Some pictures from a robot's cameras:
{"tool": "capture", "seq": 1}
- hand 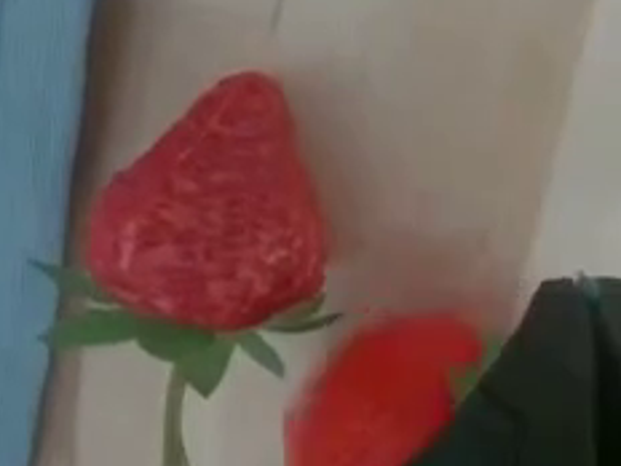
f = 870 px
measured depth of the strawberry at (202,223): 11.2 centimetres
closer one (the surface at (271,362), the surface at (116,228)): the surface at (116,228)
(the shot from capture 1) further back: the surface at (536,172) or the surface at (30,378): the surface at (30,378)
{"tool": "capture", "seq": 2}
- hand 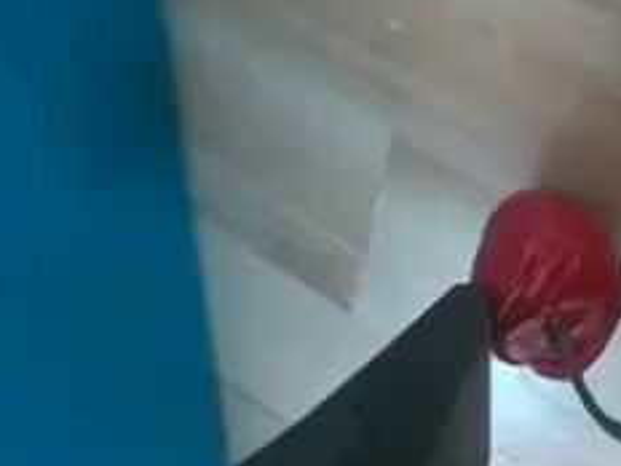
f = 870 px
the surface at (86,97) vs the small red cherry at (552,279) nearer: the small red cherry at (552,279)
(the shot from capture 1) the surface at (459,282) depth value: 13.9 centimetres
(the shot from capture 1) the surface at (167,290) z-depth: 11.3 centimetres
